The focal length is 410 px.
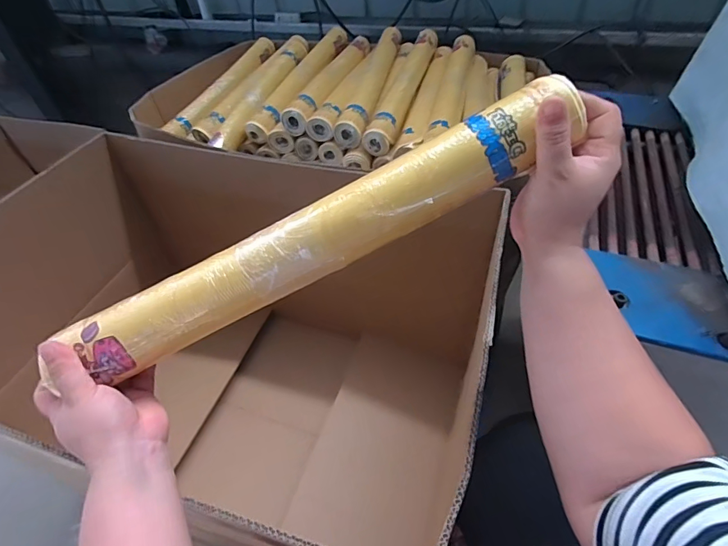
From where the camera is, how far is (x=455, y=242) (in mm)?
1138

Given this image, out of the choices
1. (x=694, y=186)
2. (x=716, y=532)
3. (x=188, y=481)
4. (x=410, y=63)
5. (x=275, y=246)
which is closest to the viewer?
(x=716, y=532)

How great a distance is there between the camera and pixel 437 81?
104.1 cm

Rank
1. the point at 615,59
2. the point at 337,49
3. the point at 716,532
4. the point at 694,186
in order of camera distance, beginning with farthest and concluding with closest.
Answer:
the point at 615,59 → the point at 337,49 → the point at 694,186 → the point at 716,532

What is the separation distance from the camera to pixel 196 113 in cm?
111.9

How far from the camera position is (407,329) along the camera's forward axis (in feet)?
3.880

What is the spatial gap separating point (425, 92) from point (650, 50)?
3.422ft

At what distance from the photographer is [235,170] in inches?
43.49

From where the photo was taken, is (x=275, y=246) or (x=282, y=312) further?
(x=282, y=312)

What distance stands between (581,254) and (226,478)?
952 mm

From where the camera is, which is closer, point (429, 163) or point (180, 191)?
point (429, 163)

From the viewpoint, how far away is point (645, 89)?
1.563m

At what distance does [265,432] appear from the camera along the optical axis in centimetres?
105.3

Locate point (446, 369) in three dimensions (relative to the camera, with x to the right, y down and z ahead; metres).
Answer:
(0.235, 0.276, 1.166)

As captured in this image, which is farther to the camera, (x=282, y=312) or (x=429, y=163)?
(x=282, y=312)

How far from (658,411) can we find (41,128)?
2051 millimetres

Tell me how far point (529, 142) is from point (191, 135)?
0.971 m

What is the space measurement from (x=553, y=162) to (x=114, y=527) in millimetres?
430

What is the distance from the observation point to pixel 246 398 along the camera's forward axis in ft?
3.676

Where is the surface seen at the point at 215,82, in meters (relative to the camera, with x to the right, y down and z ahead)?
(-0.447, -0.572, 1.227)

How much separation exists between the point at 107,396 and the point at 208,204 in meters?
0.874

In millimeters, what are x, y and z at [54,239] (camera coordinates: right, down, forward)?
(-695, -76, 915)

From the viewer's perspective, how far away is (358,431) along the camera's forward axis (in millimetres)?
1052
